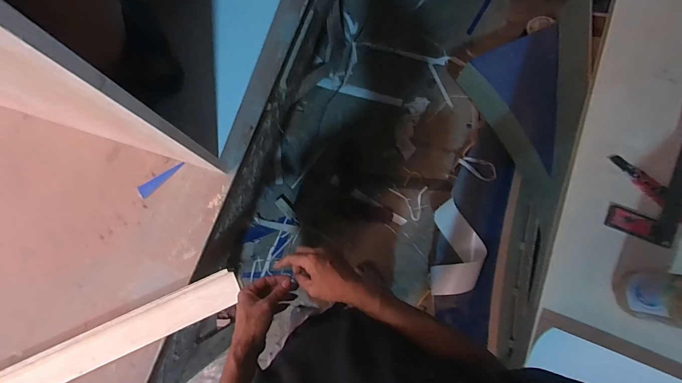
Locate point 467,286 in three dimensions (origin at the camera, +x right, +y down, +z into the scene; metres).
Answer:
(0.498, 0.375, 1.306)

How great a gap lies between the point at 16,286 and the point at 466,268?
133.1cm

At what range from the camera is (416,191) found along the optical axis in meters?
1.524

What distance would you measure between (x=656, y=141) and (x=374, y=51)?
1.193m

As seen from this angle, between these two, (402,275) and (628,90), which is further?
(402,275)

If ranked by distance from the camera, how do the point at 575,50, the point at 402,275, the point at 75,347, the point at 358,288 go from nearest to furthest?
the point at 358,288 < the point at 75,347 < the point at 575,50 < the point at 402,275

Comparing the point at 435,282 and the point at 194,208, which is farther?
the point at 435,282

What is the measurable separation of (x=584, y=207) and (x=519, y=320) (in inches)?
27.64

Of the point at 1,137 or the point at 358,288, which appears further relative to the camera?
the point at 1,137

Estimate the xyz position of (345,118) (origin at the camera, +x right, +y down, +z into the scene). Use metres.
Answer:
(0.023, -0.346, 1.567)

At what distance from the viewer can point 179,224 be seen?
28.04 inches

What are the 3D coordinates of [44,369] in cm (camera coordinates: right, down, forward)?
(-56.7, 34.1, 63.3)

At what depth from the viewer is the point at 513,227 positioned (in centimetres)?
127.0

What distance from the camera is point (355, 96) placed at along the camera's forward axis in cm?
157.2

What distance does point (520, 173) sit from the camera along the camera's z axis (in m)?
1.240

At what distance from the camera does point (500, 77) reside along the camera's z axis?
4.049 feet

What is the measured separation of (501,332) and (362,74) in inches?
49.94

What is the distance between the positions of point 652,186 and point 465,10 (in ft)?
4.363

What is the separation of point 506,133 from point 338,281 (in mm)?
1015

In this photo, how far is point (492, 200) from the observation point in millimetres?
1364

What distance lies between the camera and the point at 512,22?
165.6 cm

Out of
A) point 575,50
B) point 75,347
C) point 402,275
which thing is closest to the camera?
point 75,347

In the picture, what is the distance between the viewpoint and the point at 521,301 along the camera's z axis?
1184 millimetres
